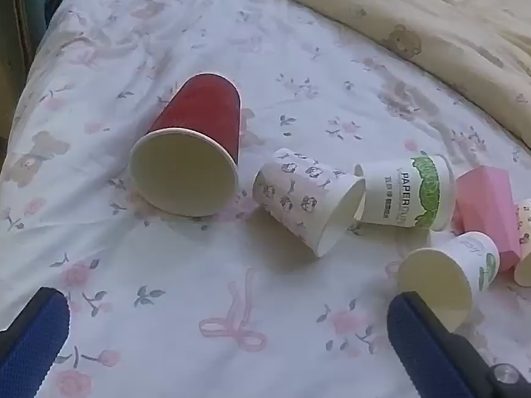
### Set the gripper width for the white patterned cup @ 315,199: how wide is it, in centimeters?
5.7 cm

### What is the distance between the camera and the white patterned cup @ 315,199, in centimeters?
26.5 cm

